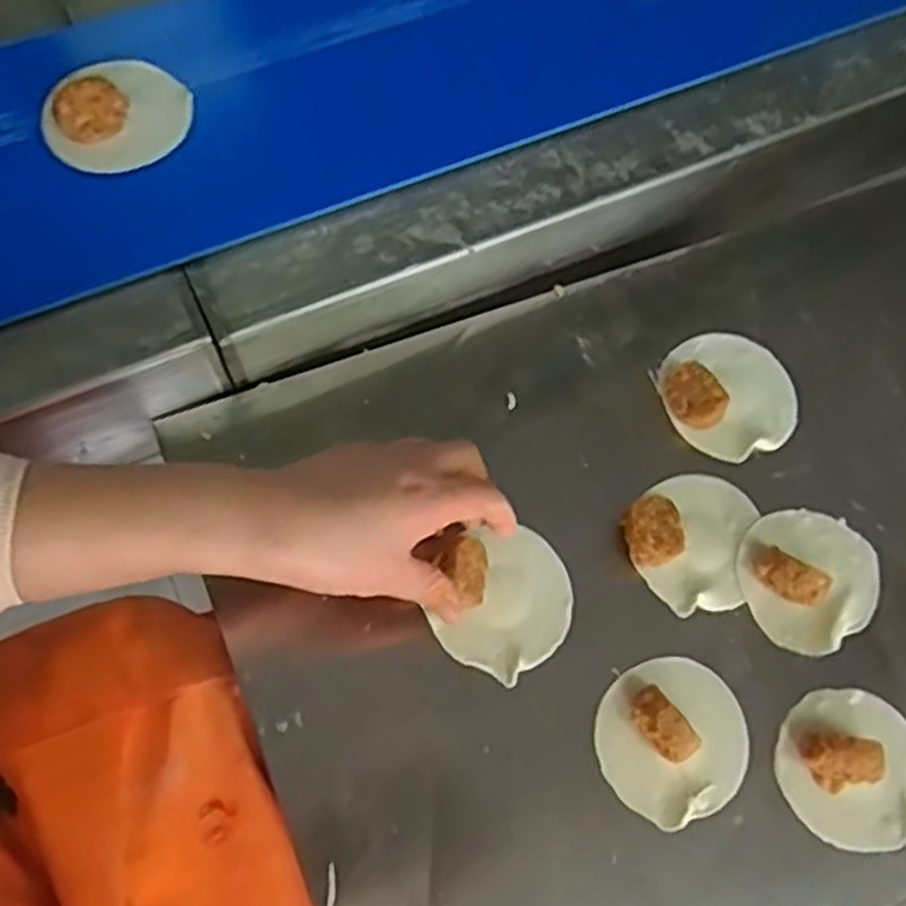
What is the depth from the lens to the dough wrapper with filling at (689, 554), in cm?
49.7
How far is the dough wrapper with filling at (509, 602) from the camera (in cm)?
47.7
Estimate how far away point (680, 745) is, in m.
0.441
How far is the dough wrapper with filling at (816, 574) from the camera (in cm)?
49.2
